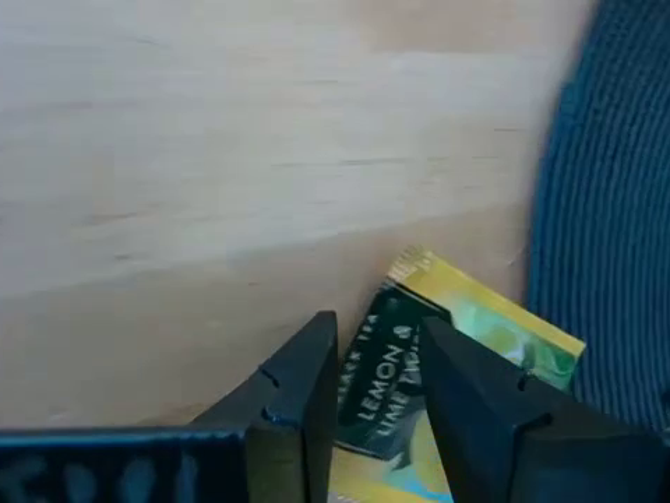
To be in line with the green-and-yellow tea sachet at (485, 329), the fingertips should slide 3 cm right.
